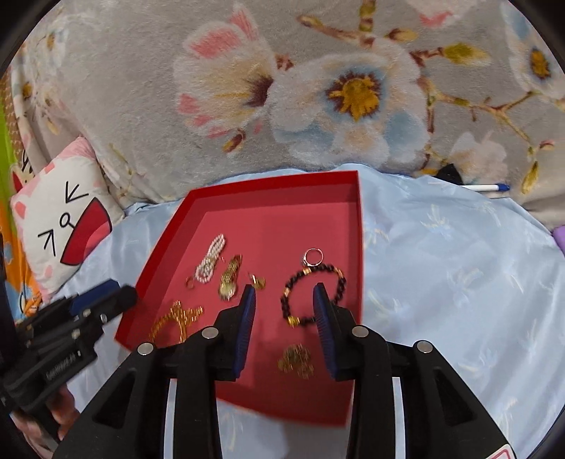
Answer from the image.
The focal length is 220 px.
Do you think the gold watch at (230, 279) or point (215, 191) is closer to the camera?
the gold watch at (230, 279)

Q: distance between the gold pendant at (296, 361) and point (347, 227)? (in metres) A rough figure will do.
~0.15 m

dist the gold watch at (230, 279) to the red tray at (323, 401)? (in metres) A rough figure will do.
~0.16 m

